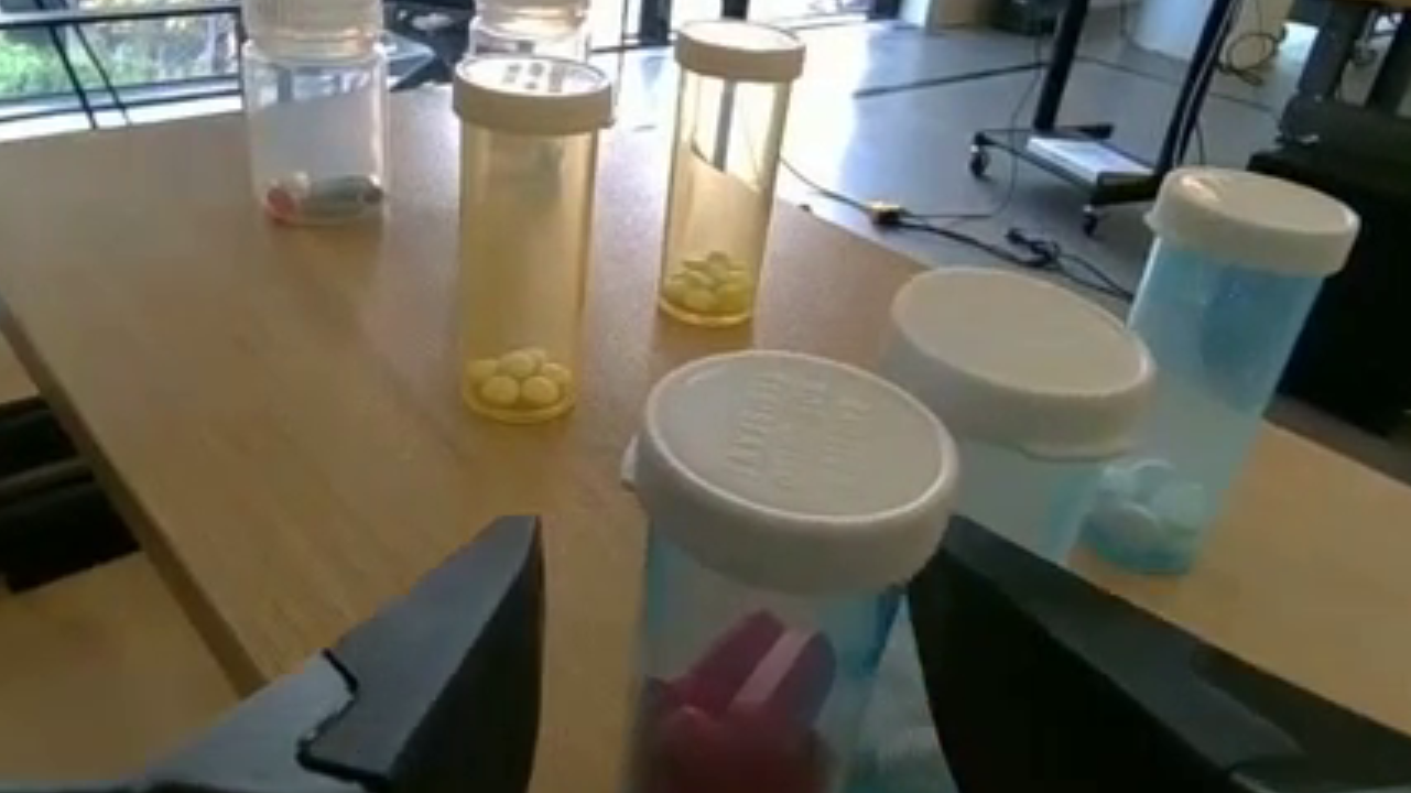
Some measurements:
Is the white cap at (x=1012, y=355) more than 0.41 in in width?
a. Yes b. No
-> a.
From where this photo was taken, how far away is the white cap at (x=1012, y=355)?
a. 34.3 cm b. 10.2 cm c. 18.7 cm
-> b.
